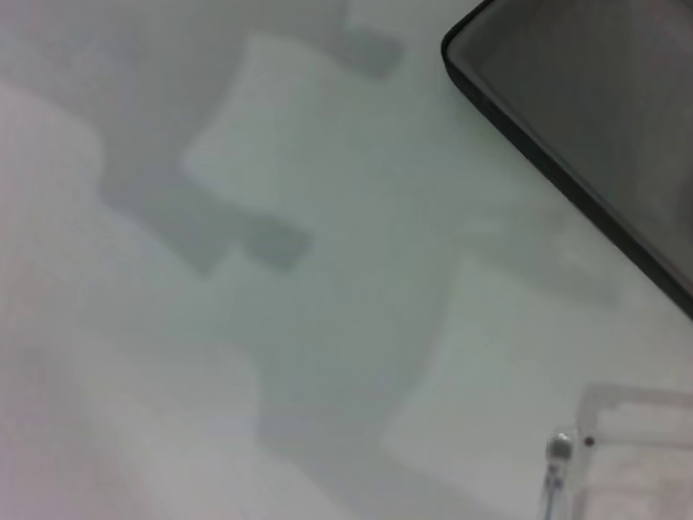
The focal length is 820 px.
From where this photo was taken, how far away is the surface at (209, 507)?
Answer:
257 mm.
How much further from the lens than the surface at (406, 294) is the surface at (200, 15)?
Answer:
51 mm.
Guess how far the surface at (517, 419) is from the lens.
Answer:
239 mm.
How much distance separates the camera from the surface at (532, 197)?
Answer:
257 mm.
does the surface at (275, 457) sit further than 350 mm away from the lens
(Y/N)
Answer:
N.
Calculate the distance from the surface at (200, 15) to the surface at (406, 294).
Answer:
135 mm.
